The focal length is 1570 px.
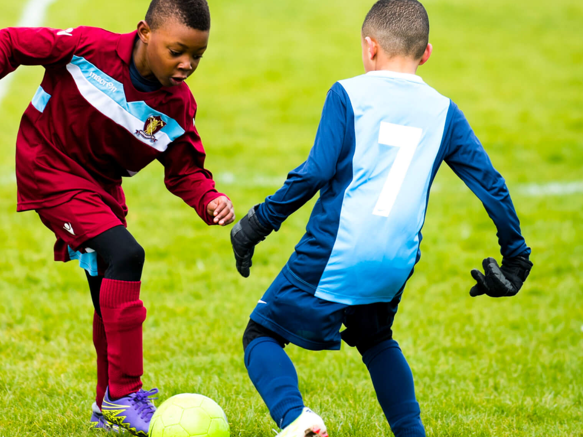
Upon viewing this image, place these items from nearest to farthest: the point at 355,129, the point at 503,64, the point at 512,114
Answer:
1. the point at 355,129
2. the point at 512,114
3. the point at 503,64

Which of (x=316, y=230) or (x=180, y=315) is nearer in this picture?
(x=316, y=230)

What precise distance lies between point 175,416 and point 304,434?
3.81ft

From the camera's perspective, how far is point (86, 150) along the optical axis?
6829 mm

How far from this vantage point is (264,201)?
19.7ft

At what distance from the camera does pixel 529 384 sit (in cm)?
878

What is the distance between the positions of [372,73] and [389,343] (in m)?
1.21

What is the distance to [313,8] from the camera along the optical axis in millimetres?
34006

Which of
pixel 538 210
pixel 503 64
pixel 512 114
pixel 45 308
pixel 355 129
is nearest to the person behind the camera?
pixel 355 129

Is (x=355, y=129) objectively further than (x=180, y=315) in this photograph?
No

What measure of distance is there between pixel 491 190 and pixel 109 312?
166cm

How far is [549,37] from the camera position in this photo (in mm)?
32200

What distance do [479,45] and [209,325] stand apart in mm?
21458

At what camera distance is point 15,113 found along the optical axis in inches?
823

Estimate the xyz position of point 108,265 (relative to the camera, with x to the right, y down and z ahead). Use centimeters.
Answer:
(-77, 20, 657)

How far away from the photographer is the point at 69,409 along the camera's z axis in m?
7.43

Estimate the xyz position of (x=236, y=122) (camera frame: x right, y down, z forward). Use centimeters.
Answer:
(-77, -134, 2196)

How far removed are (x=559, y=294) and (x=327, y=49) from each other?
17.3 m

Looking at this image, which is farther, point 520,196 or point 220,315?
point 520,196

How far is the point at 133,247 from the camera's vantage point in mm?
6487

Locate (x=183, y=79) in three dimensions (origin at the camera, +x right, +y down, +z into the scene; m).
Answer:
(-0.45, -0.58, 6.52)

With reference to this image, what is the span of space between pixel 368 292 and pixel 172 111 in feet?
4.67

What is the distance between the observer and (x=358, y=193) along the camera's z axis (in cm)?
586
